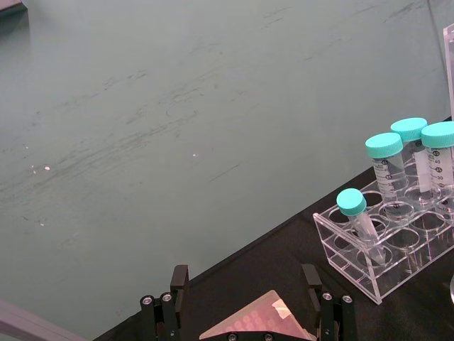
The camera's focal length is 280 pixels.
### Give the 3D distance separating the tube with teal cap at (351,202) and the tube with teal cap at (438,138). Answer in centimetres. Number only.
10.9

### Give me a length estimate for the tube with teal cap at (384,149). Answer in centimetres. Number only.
7.7

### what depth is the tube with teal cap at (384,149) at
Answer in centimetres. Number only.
29.3

